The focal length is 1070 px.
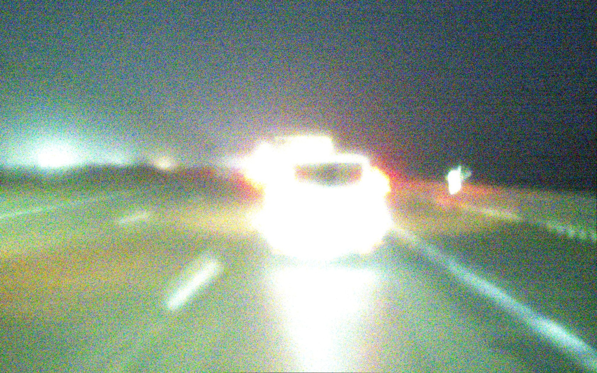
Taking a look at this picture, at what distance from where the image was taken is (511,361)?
28.5 ft

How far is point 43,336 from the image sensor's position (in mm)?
9784

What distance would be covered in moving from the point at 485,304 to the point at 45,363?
589cm

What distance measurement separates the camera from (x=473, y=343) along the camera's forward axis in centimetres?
954

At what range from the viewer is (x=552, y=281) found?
15.1 m

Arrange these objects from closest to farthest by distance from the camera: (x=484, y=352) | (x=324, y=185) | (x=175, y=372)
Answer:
1. (x=175, y=372)
2. (x=484, y=352)
3. (x=324, y=185)

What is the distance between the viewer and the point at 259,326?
10471 millimetres

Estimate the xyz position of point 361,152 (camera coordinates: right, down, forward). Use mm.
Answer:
(972, -458, 15982)

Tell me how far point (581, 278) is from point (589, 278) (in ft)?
0.57

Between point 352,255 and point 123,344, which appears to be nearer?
point 123,344

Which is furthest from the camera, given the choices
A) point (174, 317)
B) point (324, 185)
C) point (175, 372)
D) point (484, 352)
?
point (324, 185)

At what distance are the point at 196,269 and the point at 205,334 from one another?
628 centimetres

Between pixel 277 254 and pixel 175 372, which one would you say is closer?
pixel 175 372

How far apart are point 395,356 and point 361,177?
7.12 meters

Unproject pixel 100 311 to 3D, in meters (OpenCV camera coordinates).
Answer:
(-2.08, 1.36, 11.33)

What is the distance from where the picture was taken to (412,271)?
624 inches

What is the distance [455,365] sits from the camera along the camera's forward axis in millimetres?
8433

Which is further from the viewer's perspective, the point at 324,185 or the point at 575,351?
the point at 324,185

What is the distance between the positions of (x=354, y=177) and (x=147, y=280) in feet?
11.3

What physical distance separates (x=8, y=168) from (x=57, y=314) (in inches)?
1096

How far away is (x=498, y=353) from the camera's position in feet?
29.2

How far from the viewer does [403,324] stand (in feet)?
35.6

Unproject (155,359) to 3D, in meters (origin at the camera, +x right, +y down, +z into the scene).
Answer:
(-1.14, 1.42, 8.60)
